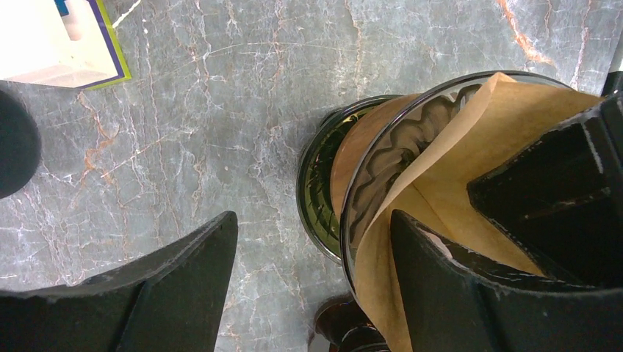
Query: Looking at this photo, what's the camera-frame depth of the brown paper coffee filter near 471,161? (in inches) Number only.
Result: 5.3
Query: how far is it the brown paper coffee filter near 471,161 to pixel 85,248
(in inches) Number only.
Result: 11.5
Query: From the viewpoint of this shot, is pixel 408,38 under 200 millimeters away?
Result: No.
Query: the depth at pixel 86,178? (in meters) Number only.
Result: 0.247
